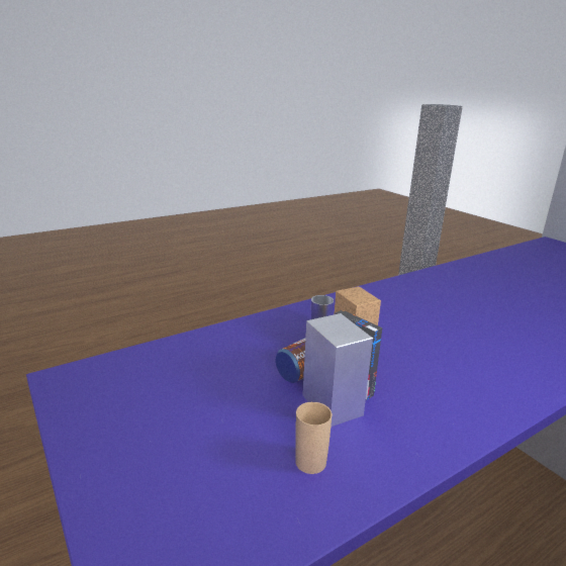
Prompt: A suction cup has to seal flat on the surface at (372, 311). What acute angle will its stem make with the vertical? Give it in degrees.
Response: ~90°.

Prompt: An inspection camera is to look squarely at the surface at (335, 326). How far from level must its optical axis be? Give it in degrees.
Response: ~90°.

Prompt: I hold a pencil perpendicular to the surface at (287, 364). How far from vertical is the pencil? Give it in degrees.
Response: ~90°.

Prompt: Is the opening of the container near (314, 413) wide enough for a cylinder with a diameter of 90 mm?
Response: No.

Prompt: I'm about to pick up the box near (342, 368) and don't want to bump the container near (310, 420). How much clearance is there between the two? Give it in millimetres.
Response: ~58 mm.

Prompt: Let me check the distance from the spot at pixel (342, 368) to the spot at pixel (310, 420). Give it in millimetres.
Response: ~93 mm.

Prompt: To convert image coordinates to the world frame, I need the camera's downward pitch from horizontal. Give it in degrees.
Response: ~24°.

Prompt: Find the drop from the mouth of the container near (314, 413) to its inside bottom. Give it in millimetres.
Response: ~87 mm.

